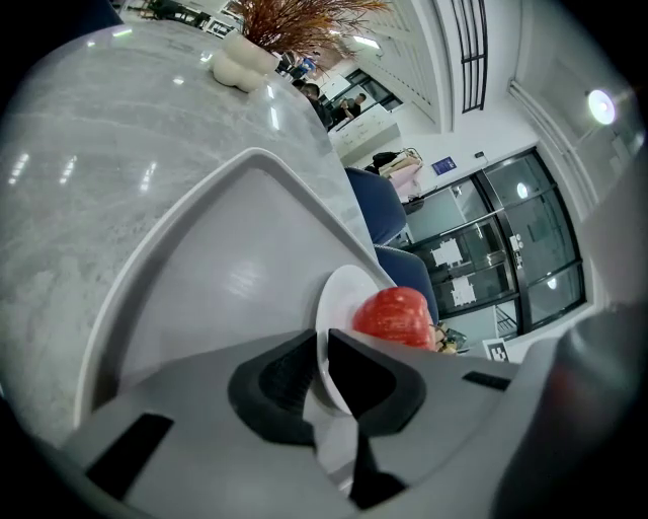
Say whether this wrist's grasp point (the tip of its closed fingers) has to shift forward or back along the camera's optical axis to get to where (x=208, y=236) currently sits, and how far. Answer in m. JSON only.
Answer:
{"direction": "back", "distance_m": 0.027}

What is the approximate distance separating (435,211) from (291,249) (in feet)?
12.207

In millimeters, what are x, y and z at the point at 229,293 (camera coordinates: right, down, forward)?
(-57, 22, 83)

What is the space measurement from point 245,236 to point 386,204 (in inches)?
26.68

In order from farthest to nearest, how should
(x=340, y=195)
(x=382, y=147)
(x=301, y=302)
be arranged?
(x=382, y=147)
(x=340, y=195)
(x=301, y=302)

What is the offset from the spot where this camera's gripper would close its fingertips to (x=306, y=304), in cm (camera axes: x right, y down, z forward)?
(-2.3, -1.3, 1.8)

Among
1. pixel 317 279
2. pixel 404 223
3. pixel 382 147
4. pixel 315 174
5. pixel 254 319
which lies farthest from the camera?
pixel 382 147

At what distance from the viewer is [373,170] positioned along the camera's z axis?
2775mm

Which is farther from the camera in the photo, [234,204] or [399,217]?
[399,217]

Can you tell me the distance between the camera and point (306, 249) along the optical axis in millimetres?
150

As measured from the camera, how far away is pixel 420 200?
7.848 ft

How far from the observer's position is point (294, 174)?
0.145 meters

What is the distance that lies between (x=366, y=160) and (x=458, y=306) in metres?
3.905

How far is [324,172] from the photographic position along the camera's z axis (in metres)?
0.298

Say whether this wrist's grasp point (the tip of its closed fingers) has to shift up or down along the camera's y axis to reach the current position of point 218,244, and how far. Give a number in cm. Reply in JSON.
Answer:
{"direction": "up", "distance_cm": 6.1}

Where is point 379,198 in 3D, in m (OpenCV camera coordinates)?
(0.257, -0.272, 0.655)

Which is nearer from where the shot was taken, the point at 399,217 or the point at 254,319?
the point at 254,319

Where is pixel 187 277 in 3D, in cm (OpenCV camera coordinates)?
(-7.5, 1.1, 6.8)

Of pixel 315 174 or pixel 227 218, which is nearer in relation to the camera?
pixel 227 218

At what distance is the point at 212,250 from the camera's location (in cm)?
8.2

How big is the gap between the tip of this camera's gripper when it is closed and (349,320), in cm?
4.1

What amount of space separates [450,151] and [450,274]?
2544 millimetres

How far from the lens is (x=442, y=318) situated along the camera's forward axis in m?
2.656

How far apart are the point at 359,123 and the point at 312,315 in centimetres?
440.2

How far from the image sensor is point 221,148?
121 mm

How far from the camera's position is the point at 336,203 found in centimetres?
28.7

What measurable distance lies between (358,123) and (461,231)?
336.9 cm
